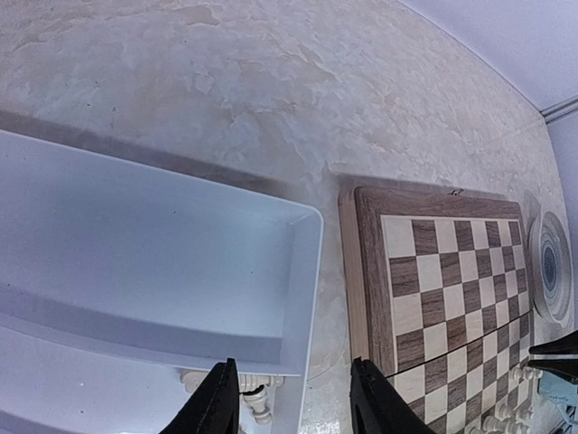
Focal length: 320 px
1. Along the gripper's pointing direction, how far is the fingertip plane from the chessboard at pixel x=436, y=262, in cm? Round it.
15 centimetres
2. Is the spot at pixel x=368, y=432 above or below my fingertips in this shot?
below
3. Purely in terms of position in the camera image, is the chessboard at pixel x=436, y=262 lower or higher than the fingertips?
higher
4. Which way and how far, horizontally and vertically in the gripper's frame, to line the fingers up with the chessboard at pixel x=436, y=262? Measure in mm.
125 millimetres right; 58 millimetres down
